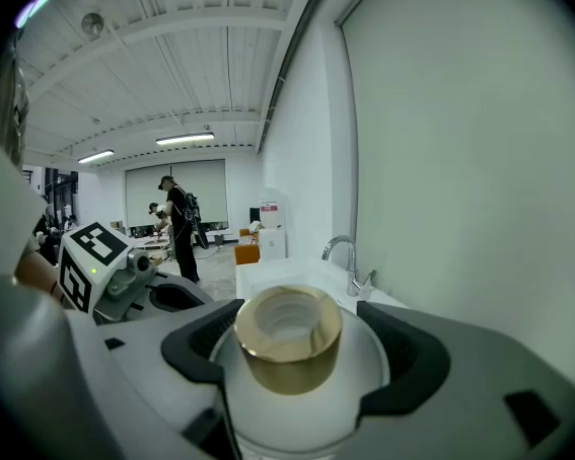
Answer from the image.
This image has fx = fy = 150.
Prompt: At what distance from the camera does the surface at column 233, row 262 appear, in mm?
Response: 3309 mm.

Prompt: i need the depth for the gold collar located at column 286, row 351
(Unit: mm)
Response: 61 mm.

Prompt: Which one is farther, camera-wise: the surface at column 211, row 320 or the surface at column 218, row 112?
Response: The surface at column 218, row 112.

Prompt: Can you estimate how far the gold collar located at column 286, row 351 is from the surface at column 211, row 320, in mm?
Response: 44 mm.

Prompt: How far is the surface at column 334, row 91 from me, looking through this camera, in mm?
Response: 659 mm.

